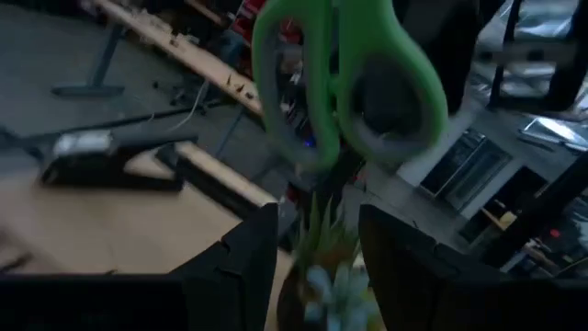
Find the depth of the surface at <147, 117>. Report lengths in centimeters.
It's 271 cm away.

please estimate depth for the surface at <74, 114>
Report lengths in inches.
Close to 84 in.

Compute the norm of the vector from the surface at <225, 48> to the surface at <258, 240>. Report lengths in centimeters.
Around 336 cm, point to point.

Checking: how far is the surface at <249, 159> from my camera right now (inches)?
The depth is 115 in.

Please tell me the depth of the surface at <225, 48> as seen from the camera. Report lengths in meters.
3.10 m, roughly.

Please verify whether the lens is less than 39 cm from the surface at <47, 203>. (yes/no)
Yes.

